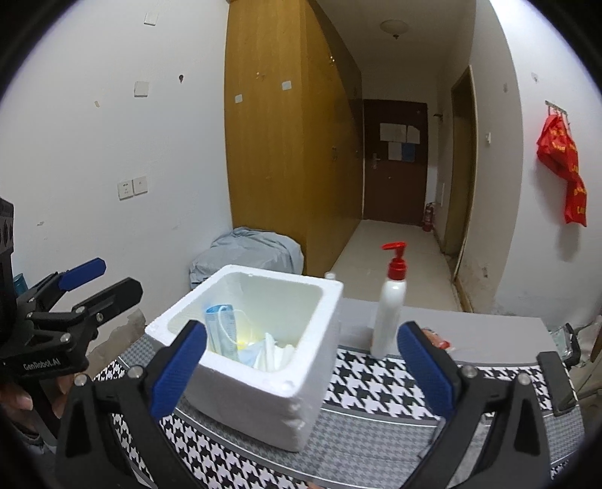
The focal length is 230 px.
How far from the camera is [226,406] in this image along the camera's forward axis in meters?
0.196

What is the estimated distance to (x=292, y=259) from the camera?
1.426m

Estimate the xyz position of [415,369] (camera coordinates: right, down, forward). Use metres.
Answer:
(0.050, 0.049, 0.082)

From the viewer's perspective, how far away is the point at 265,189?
1.478m

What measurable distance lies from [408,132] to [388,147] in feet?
1.413

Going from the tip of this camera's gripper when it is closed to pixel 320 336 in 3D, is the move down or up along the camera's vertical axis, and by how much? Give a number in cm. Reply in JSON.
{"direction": "down", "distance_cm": 3.7}

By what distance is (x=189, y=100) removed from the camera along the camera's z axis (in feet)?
3.397

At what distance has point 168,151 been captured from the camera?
1.028 meters

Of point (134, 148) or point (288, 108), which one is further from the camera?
point (288, 108)

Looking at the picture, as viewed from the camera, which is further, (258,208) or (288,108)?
(258,208)

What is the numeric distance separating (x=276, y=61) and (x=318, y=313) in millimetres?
1542

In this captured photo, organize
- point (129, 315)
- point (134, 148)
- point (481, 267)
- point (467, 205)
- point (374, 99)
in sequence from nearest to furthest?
1. point (134, 148)
2. point (129, 315)
3. point (481, 267)
4. point (467, 205)
5. point (374, 99)

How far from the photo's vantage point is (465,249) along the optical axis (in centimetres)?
169.1

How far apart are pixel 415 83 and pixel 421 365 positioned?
408.6 cm

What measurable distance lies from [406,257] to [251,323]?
244.7 cm

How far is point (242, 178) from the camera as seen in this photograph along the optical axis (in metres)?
1.503

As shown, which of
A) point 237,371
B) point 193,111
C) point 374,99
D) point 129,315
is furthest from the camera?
point 374,99

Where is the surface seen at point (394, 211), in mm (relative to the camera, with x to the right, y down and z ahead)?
(1535, -729, 3563)

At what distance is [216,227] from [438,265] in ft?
7.346

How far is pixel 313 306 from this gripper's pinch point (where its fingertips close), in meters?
0.171

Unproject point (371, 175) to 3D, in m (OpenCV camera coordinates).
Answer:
(1.137, -1.314, 3.489)

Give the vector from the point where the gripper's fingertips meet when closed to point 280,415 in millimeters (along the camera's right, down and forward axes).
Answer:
(-19, 101, 35)

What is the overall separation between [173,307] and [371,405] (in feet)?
0.983

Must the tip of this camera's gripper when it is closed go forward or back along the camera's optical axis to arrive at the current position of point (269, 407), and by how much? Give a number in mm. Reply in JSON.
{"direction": "forward", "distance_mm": 31}

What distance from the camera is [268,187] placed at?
146.5 cm

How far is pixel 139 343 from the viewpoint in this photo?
14.86 inches

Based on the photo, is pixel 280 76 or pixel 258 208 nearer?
pixel 280 76
